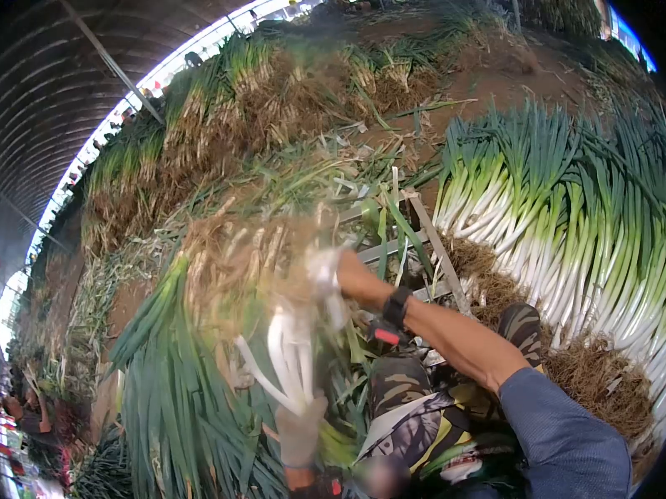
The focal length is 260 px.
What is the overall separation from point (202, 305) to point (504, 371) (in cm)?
71.3

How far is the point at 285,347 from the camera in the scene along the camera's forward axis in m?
0.349

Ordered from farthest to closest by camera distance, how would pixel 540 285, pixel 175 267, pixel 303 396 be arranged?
1. pixel 175 267
2. pixel 540 285
3. pixel 303 396

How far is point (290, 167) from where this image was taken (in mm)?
1426

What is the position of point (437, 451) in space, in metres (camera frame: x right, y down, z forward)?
(0.205, 0.372, 0.337)

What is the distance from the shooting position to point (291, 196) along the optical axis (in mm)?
1196

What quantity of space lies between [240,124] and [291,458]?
71.68 inches

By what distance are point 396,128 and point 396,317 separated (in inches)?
53.54

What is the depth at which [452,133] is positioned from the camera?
3.625 feet

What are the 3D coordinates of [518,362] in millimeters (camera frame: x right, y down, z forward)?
(235, 134, 234)

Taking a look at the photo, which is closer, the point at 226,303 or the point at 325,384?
the point at 325,384

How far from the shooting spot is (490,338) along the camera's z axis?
0.894 feet

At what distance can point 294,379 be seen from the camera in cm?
34.4

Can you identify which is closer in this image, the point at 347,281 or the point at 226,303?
the point at 347,281

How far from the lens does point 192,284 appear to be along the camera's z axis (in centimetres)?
64.2

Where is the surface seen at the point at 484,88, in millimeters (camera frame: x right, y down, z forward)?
(1107, -1177, 1331)

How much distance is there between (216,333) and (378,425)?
0.441 meters

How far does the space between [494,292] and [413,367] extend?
0.396 m

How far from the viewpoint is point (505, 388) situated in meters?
0.225

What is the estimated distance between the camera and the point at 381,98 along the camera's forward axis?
1.450 metres

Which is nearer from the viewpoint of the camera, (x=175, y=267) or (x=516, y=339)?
(x=516, y=339)

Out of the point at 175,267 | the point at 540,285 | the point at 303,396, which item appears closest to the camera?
the point at 303,396

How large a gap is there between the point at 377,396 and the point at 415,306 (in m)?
0.186
